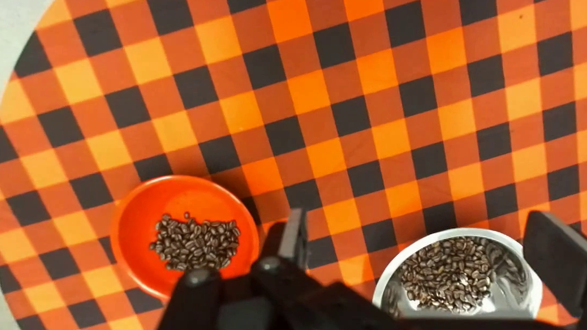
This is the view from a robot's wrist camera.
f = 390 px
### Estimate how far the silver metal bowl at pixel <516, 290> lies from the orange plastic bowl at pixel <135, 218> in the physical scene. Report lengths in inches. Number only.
18.6

